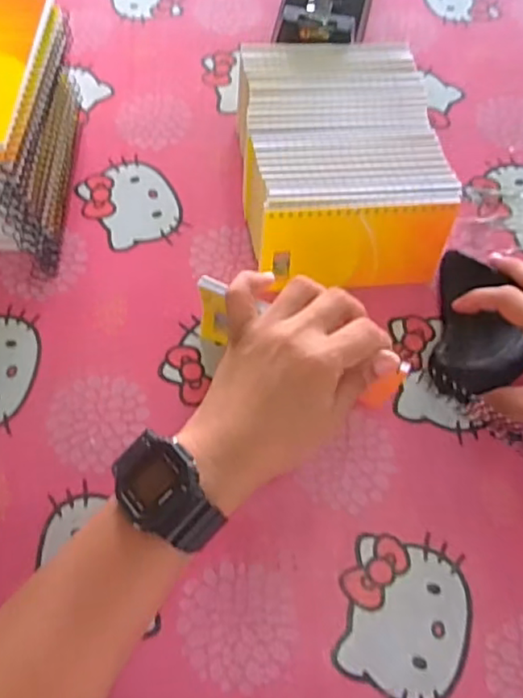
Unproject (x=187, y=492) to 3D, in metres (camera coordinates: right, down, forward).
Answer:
(-0.037, 0.066, 0.310)

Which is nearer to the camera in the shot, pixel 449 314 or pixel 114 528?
pixel 114 528

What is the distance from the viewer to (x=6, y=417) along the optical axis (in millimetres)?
411

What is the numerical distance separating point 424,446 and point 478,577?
0.252 feet

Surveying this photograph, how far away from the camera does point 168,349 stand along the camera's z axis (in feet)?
1.426

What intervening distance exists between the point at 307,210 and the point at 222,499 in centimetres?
18.8

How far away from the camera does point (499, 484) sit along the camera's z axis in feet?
1.402

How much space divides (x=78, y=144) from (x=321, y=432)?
0.323 m

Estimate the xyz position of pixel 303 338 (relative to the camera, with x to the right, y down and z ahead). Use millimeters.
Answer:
(22, -8, 335)

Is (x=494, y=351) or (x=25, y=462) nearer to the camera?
(x=25, y=462)

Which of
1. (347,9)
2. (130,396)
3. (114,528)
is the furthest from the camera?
(347,9)

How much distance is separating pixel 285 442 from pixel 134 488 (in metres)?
0.080

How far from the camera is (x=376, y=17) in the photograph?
562mm

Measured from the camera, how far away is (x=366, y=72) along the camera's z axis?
438mm

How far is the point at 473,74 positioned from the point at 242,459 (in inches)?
17.07

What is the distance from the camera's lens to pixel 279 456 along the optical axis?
332 millimetres

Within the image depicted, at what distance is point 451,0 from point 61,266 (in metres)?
0.473

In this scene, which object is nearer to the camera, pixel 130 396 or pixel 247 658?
pixel 247 658

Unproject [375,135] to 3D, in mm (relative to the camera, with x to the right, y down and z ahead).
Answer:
(82, -153, 421)

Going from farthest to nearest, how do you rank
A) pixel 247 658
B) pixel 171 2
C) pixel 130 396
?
1. pixel 171 2
2. pixel 130 396
3. pixel 247 658

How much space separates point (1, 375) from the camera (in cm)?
41.8

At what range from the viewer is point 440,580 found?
1.332 ft

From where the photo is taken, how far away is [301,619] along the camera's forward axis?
1.285 ft
